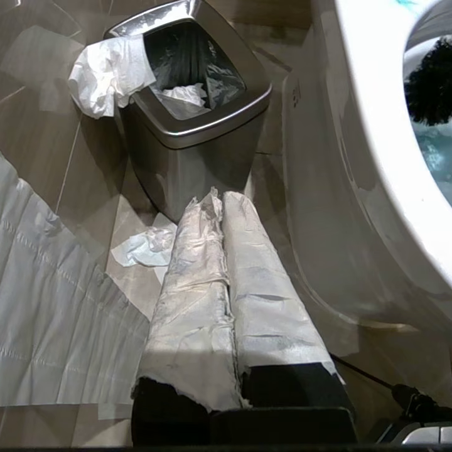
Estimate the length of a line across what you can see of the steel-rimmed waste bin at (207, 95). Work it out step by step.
True span ≈ 22.3 cm
Endpoints: (122, 133), (264, 70)
Span in pixels = √((264 - 122)² + (133 - 70)²) = 155 px
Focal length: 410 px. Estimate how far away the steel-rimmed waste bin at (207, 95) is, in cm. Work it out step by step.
Depth = focal length × true span / span in pixels = 410 × 22.3 / 155 = 59.0 cm
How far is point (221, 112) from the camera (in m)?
0.530
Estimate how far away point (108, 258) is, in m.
0.809
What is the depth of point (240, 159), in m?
0.631
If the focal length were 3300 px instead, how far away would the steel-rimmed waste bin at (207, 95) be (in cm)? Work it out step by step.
Depth = focal length × true span / span in pixels = 3300 × 22.3 / 155 = 474.8 cm
